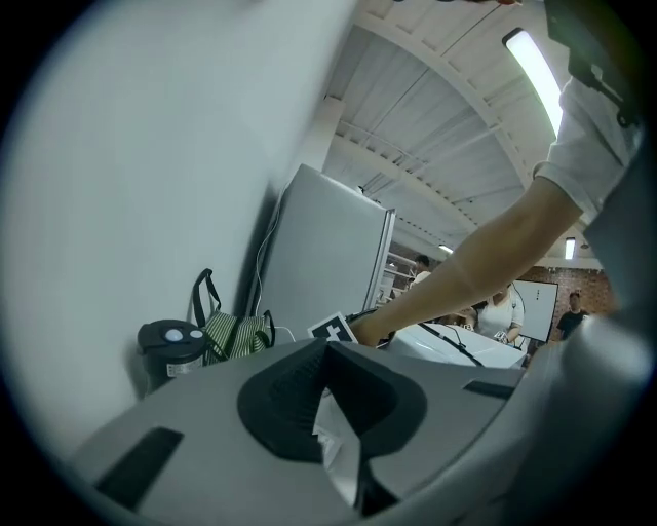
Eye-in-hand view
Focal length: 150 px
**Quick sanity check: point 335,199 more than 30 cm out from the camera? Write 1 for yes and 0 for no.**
1

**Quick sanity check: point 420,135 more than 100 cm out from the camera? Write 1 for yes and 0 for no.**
1

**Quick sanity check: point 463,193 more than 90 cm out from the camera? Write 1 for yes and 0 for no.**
1

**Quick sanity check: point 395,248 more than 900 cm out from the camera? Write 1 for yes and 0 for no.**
0

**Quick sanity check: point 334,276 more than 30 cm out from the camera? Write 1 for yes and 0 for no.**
1

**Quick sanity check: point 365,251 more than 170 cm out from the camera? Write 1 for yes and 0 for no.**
0

